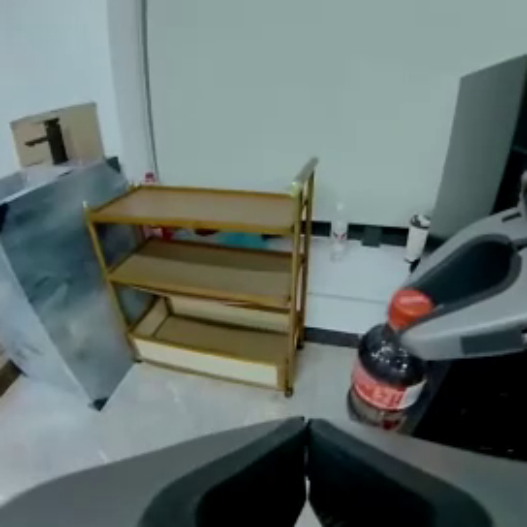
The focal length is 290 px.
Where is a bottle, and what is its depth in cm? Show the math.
Pixel: (390, 376)
Edge pixels: (358, 349), (424, 365)
Apparent size = √((424 - 358)² + (365 - 349)²) = 68 px
Physical size ≈ 4.9 cm
Distance = focal length × physical size / apparent size = 290 × 4.9 / 68 = 20.9 cm
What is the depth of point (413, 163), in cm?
103.4
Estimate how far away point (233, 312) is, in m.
1.321
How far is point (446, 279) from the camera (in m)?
0.206
